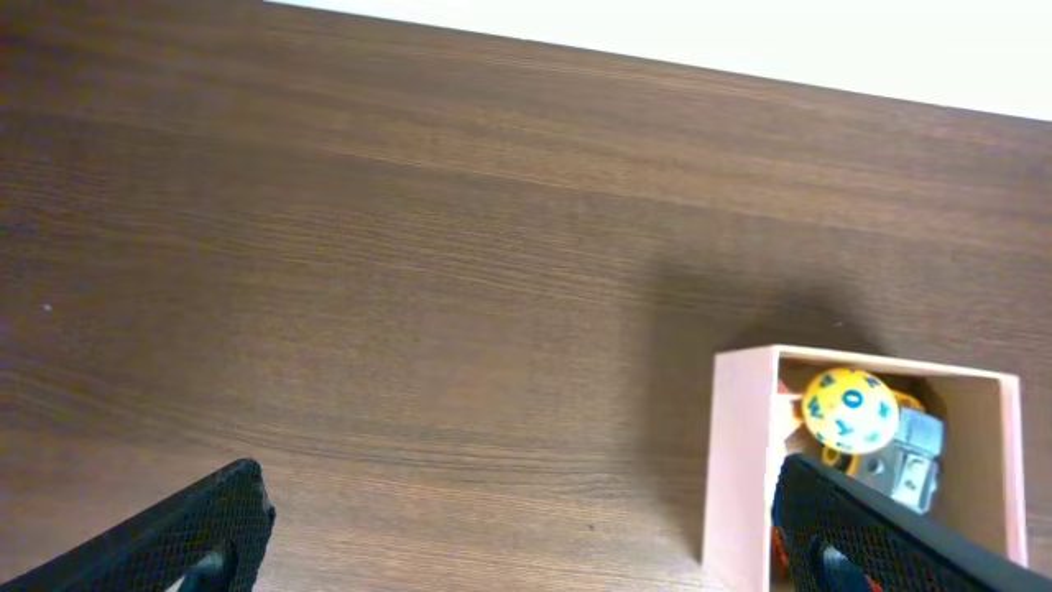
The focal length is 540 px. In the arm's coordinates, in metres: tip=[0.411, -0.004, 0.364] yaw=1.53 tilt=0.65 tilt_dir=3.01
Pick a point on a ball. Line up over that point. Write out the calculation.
Ball: pixel (848, 405)
Going straight down, the gripper lands at: (496, 419)
Gap right in the picture: about 0.261 m
Gap up in the picture: about 0.014 m
Picture right, in the arm's axes = (cos(yaw), sin(yaw)) = (cos(1.53), sin(1.53)) = (0.041, 0.999)
Picture up, in the arm's axes = (-sin(yaw), cos(yaw)) = (-0.999, 0.041)
Move = gap right * picture right + gap up * picture up = 0.261 * (0.041, 0.999) + 0.014 * (-0.999, 0.041) = (-0.003, 0.261) m
Goal = tip + move = (0.411, -0.004) + (-0.003, 0.261) = (0.408, 0.257) m
Distance to move = sqrt((-0.003)^2 + 0.261^2) = 0.261 m
Lined up before moving (within 0.02 m)? 0.261 >= 0.02, so no
